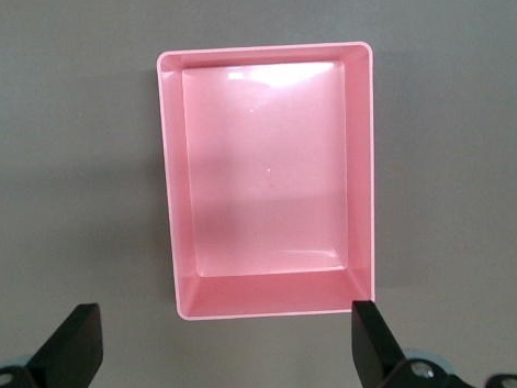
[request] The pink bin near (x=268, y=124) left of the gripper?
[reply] no
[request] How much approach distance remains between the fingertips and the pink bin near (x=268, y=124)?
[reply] Roughly 0.43 m.
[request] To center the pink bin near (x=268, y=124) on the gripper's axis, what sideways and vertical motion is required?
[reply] 0.03 m to the right, 0.05 m up.
